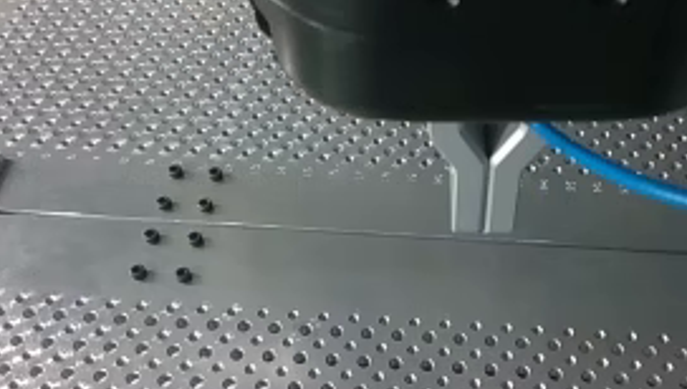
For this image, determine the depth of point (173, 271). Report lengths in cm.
54
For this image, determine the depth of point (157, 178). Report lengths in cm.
59
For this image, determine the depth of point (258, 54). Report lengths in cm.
68
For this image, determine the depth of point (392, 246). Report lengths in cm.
54
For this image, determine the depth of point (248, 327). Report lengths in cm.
51
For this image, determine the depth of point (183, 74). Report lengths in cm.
66
